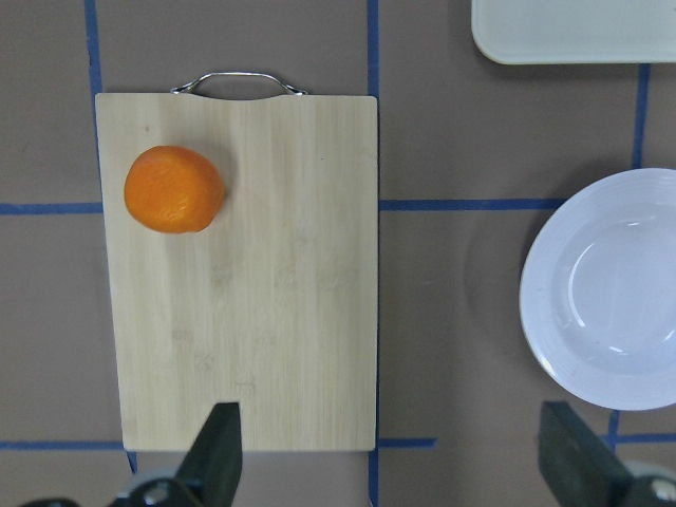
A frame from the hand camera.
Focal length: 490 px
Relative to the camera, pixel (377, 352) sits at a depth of 48 centimeters.
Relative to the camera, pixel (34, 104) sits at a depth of 43 centimeters.
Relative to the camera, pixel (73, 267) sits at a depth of 46 centimeters.
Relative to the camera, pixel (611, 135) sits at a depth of 44 centimeters.
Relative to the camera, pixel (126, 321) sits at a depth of 46 centimeters.
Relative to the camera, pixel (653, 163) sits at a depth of 45 centimeters.
